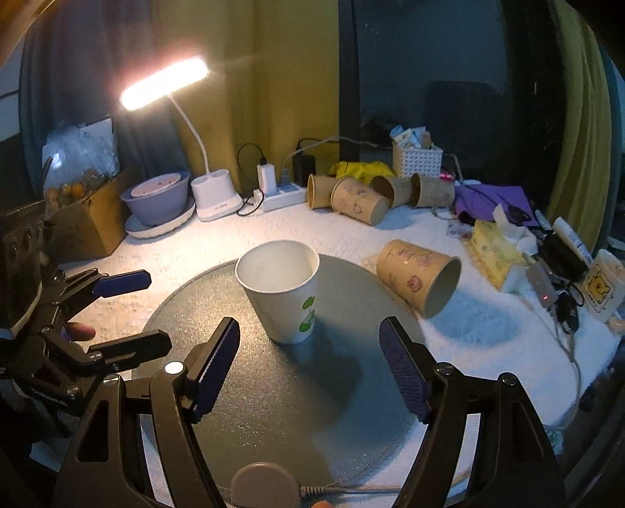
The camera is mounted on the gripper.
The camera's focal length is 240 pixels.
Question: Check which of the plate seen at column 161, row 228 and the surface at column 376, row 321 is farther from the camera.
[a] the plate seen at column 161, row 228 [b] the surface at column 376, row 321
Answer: [a] the plate seen at column 161, row 228

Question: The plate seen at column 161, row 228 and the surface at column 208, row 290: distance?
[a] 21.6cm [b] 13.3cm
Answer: [a] 21.6cm

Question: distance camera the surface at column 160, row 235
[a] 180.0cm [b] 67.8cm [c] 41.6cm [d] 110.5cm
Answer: [c] 41.6cm

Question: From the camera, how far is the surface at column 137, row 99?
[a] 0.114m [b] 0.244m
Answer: [b] 0.244m

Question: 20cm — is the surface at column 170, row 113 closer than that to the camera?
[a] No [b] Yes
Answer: [a] No

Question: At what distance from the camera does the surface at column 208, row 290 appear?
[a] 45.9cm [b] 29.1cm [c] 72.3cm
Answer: [b] 29.1cm

